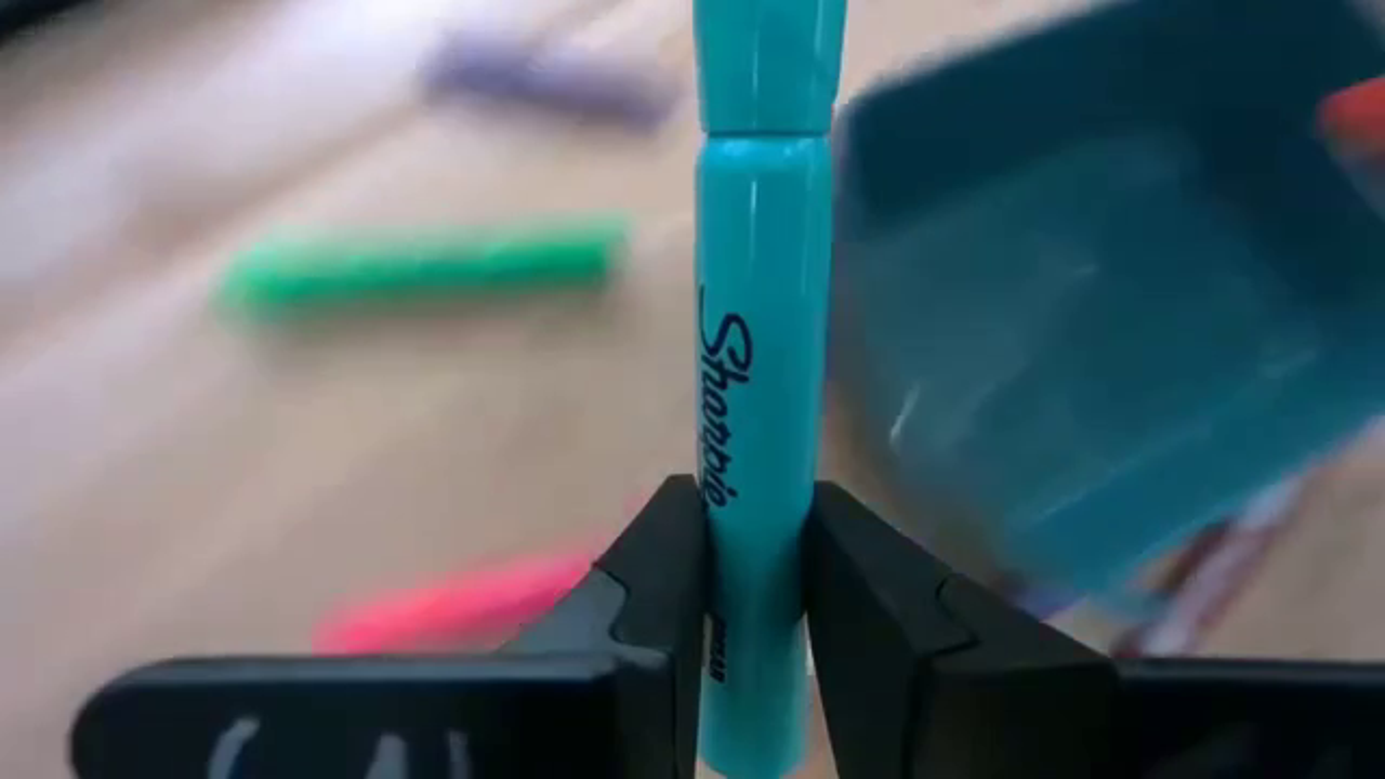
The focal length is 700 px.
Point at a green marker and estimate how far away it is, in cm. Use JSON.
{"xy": [295, 271], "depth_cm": 22.4}
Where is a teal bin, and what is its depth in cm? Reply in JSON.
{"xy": [1109, 358], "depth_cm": 25.8}
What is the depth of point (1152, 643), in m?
0.227
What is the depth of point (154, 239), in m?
0.224
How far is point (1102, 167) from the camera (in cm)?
27.8
